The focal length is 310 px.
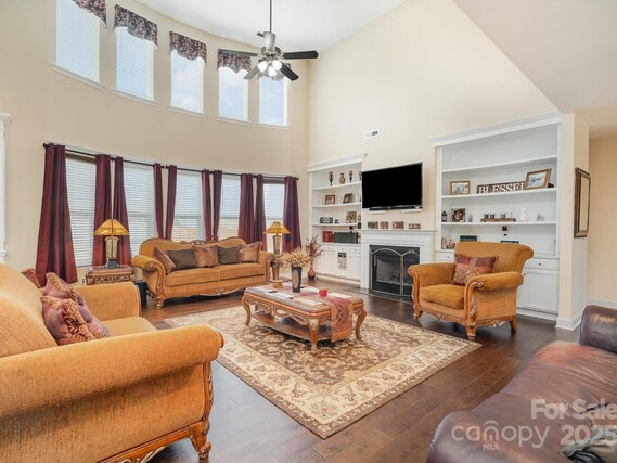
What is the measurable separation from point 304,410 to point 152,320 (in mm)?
2770

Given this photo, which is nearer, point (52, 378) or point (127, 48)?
point (52, 378)

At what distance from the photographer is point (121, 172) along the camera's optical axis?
499 cm

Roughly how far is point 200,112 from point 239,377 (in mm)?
5363

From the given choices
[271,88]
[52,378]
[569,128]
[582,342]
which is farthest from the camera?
[271,88]

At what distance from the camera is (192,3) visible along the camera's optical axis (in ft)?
17.5

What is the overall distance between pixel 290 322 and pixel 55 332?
2299mm

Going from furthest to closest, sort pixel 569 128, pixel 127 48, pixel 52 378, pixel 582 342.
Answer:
pixel 127 48 → pixel 569 128 → pixel 582 342 → pixel 52 378

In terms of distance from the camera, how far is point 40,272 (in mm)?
4095

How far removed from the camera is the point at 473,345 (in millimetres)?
3267

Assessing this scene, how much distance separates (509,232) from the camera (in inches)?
192

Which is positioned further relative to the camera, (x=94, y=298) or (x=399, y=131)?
(x=399, y=131)

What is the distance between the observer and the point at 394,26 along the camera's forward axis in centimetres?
585

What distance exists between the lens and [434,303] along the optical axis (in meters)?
3.76

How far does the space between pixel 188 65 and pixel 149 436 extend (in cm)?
650

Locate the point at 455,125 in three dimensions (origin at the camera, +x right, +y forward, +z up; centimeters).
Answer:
(236, 510, 171)

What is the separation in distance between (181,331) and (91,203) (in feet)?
14.5

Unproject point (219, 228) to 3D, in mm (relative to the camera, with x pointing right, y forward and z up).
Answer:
(-1883, 6461, 68)

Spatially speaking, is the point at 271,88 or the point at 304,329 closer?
the point at 304,329

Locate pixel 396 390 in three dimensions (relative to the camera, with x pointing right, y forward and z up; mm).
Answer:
(648, 2340, -1186)

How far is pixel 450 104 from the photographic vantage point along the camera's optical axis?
5145mm

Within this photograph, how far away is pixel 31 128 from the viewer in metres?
4.05

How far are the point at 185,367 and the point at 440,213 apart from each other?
4.79m
